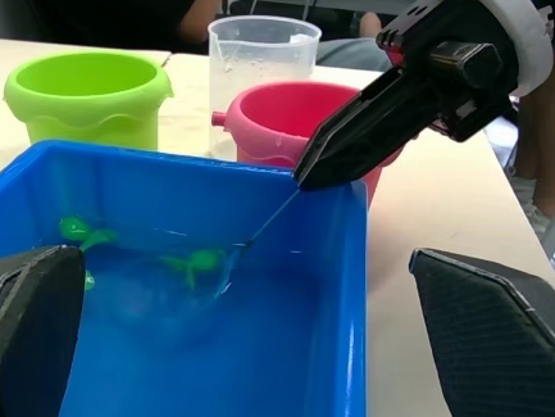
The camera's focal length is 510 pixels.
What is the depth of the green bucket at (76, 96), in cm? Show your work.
Physical size ≈ 10.7 cm
Opposite edges: (5, 92), (161, 102)
Apparent size = √((161 - 5)² + (102 - 92)²) = 156 px
Depth = focal length × physical size / apparent size = 510 × 10.7 / 156 = 35.0 cm
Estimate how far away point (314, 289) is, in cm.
29.4
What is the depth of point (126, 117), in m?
0.352
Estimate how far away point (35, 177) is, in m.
0.299
